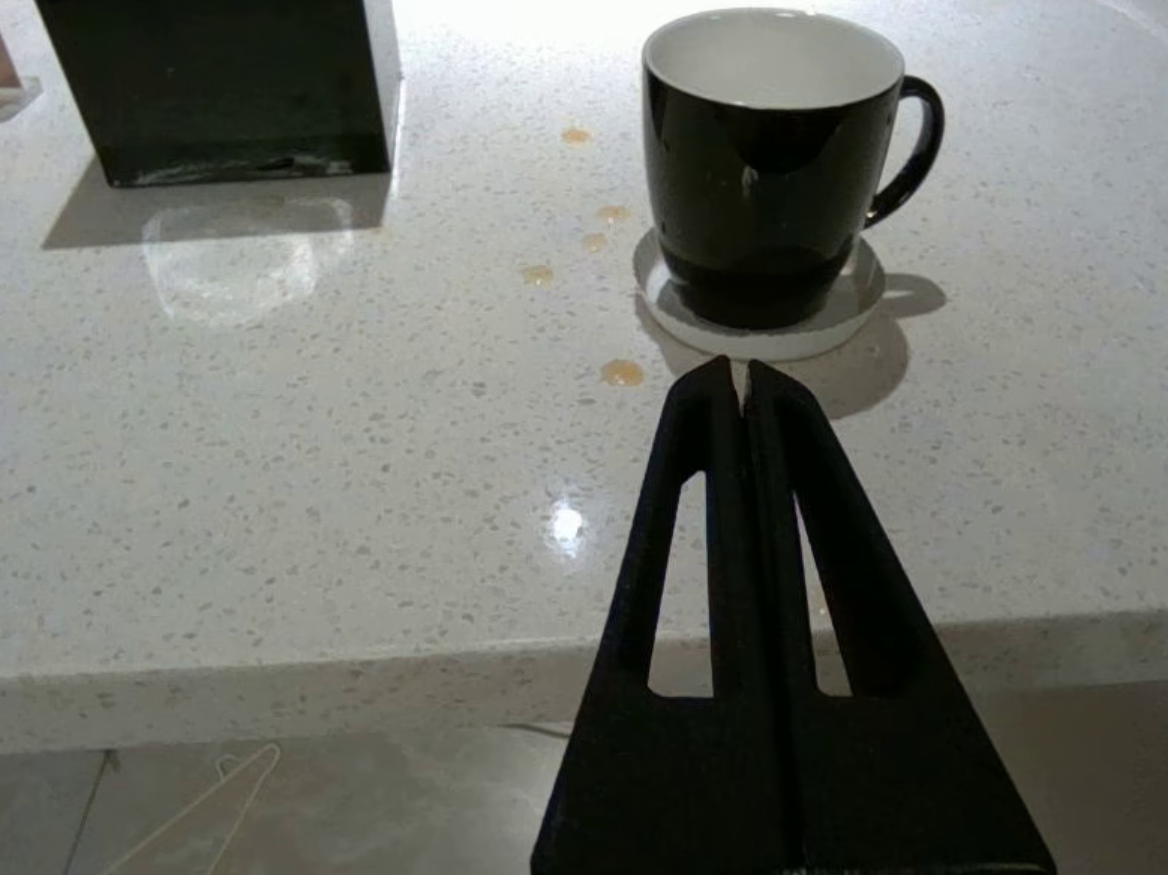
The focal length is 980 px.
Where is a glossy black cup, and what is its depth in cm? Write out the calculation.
Location: (777, 83)
Edges: (793, 11), (793, 322)
Apparent size = 322 − 11 = 311 px
Actual size ≈ 12.3 cm
Depth = focal length × actual size / apparent size = 980 × 12.3 / 311 = 38.8 cm
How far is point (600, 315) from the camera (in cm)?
39.8
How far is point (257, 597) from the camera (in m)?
0.29
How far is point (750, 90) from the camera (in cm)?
37.4
